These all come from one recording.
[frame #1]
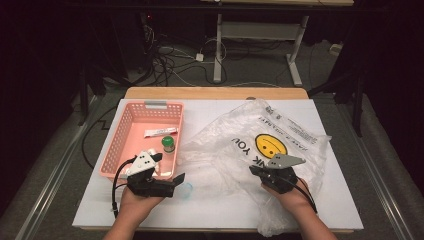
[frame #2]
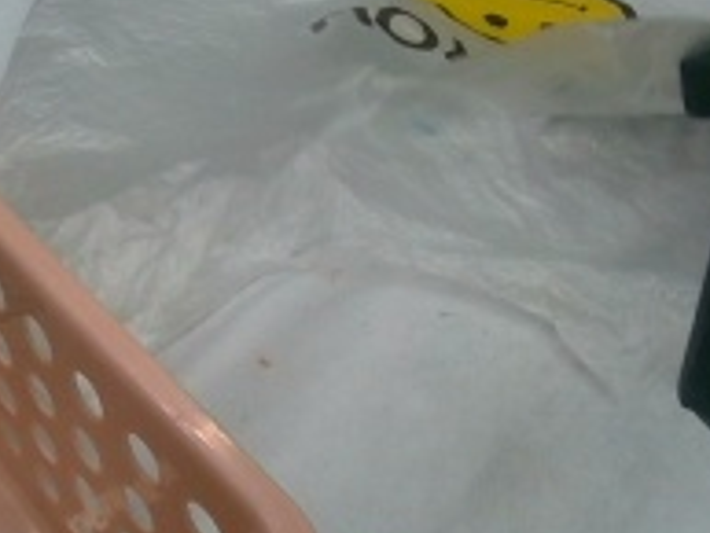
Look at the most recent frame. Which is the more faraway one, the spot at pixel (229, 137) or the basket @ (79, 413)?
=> The spot at pixel (229, 137)
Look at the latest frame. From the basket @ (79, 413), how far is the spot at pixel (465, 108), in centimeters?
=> 23.5 centimeters
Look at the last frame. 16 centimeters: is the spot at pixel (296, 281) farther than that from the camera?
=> Yes
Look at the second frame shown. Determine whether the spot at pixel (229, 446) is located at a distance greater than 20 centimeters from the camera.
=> No
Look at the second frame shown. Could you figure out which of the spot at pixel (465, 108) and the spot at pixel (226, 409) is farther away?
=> The spot at pixel (465, 108)
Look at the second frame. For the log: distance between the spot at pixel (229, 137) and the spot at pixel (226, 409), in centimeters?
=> 11.6 centimeters
